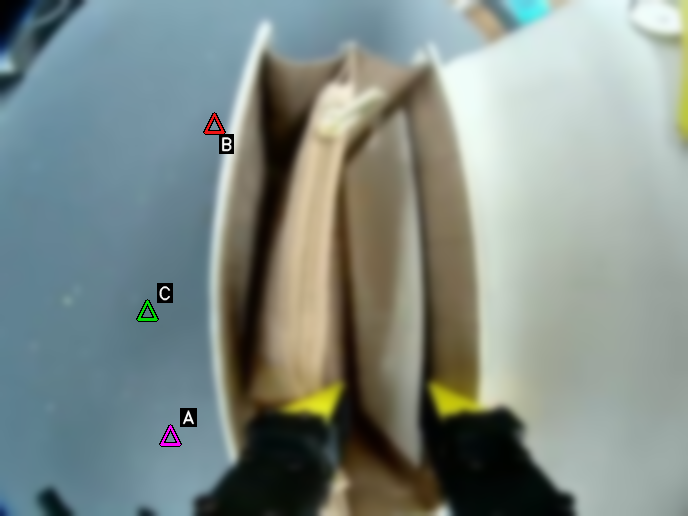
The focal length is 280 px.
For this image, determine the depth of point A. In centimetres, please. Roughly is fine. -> 13 cm
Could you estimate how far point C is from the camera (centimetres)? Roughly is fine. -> 14 cm
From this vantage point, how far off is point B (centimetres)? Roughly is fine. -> 17 cm
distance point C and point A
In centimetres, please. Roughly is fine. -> 8 cm
